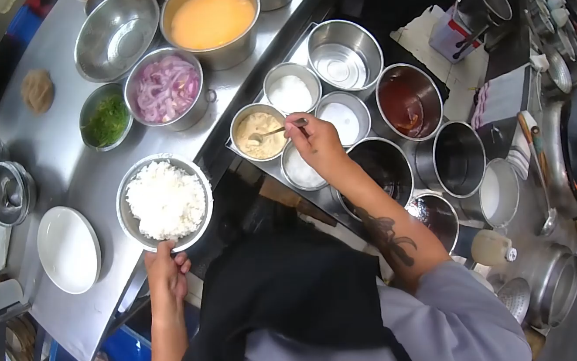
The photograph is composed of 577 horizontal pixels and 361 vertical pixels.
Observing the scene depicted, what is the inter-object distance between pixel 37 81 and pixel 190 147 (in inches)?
21.08

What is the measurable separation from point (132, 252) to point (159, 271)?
22.1cm

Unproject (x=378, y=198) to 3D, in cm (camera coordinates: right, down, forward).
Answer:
(14.1, 2.6, 40.4)

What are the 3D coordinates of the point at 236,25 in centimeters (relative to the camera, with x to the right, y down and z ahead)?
(-9.4, -32.5, 49.0)

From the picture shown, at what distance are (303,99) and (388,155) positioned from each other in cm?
24.7

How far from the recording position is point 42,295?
503mm

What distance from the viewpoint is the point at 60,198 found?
0.512m

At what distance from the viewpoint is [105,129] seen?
494mm

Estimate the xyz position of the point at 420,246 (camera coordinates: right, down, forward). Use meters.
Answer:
(0.214, 0.100, 0.382)

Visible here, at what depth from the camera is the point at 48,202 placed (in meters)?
0.509

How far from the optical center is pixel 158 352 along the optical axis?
1.116 feet

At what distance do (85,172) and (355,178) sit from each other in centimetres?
59.6

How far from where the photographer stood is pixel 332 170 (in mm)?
413

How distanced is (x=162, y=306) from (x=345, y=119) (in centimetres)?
54.9

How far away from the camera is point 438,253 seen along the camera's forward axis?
0.378 meters

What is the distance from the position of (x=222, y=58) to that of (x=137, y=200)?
347 mm

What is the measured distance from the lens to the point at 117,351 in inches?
45.23

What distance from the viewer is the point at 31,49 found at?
0.501 metres
